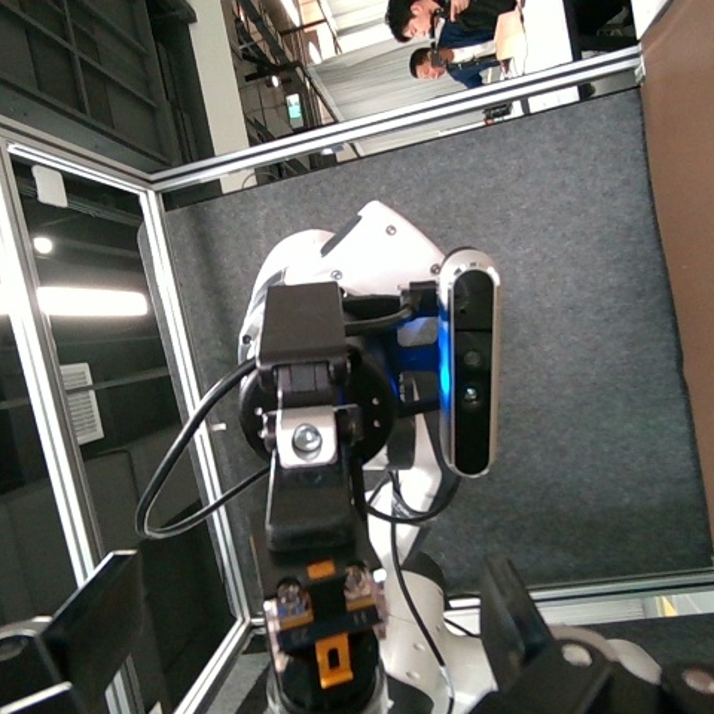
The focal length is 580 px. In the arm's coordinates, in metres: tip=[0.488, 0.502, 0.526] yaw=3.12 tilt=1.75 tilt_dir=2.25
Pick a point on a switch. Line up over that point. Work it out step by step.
Switch: pixel (327, 632)
Spot straight below the gripper: (316, 569)
Gap right in the image ≈ 0.009 m
Gap up in the image ≈ 0.015 m (measured parallel to the ground, though from here the point appears below the landing spot)
Image right, in the arm's axes = (cos(yaw), sin(yaw)) = (cos(3.12), sin(3.12)) = (-1.000, 0.022)
Image up, in the arm's axes = (-sin(yaw), cos(yaw)) = (-0.022, -1.000)
Move = gap right × image right + gap up × image up = 0.009 × (-1.000, 0.022) + 0.015 × (-0.022, -1.000) = (-0.009, -0.015) m
New position = tip + move = (0.488, 0.502) + (-0.009, -0.015) = (0.479, 0.487) m
Length of the move = √((-0.009)² + (-0.015)²) = 0.017 m
Lined up to begin with (within 0.02 m)? 0.017 < 0.02, so yes
